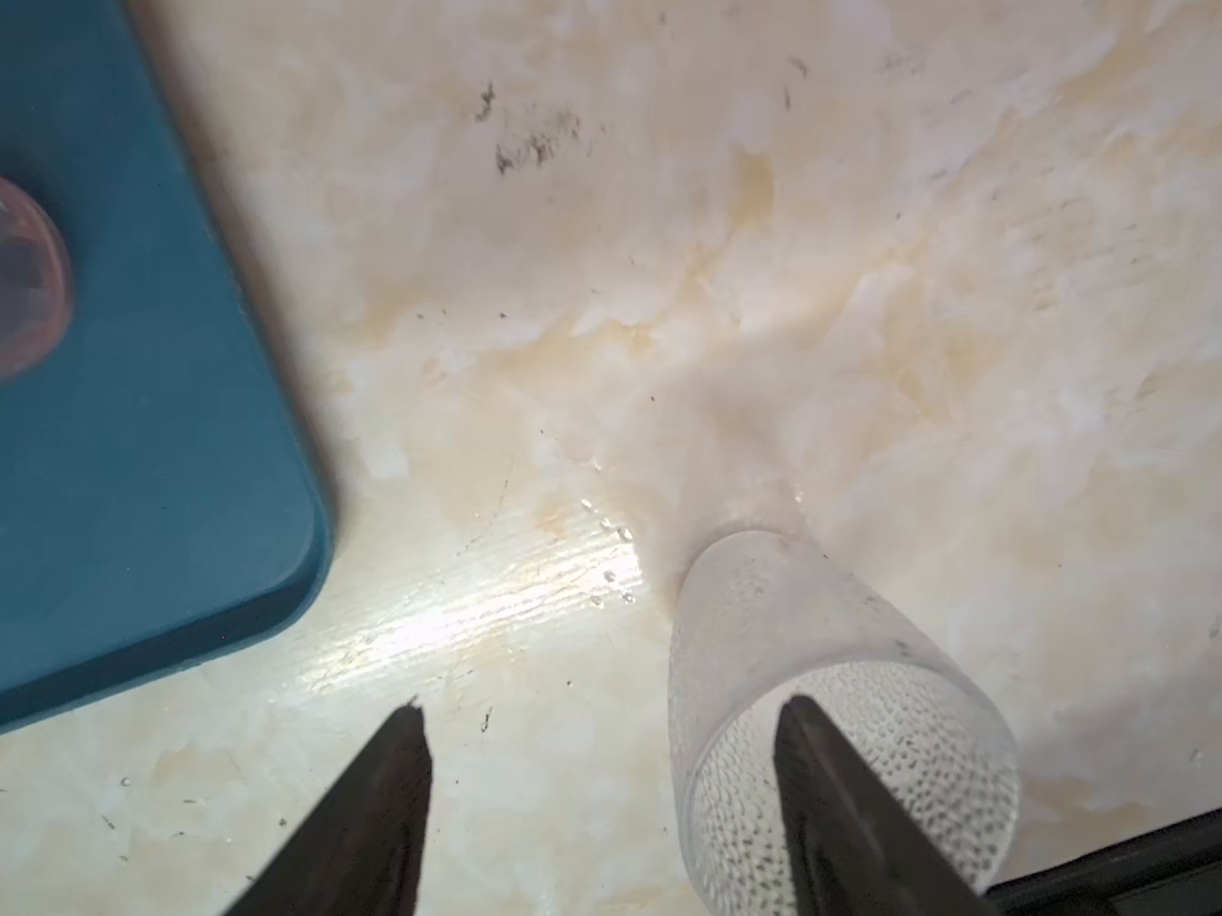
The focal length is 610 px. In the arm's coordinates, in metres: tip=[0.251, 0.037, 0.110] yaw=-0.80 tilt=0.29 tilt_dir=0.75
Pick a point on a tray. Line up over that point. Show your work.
Tray: pixel (83, 432)
Where the gripper would land: (593, 493)
Error right in the image ~ -0.149 m
Error up in the image ~ 0.022 m
Image right, in the arm's axes = (cos(yaw), sin(yaw)) = (cos(-0.80), sin(-0.80)) = (0.697, -0.717)
Image up, in the arm's axes = (-sin(yaw), cos(yaw)) = (0.717, 0.697)
Move = error right * image right + error up * image up = -0.149 * (0.697, -0.717) + 0.022 * (0.717, 0.697) = (-0.088, 0.122) m
Target = tip + move = (0.251, 0.037) + (-0.088, 0.122) = (0.163, 0.159) m
Distance to move = sqrt((-0.088)**2 + 0.122**2) = 0.150 m
Lined up before the move (within 0.02 m)? 0.150 >= 0.02, so no
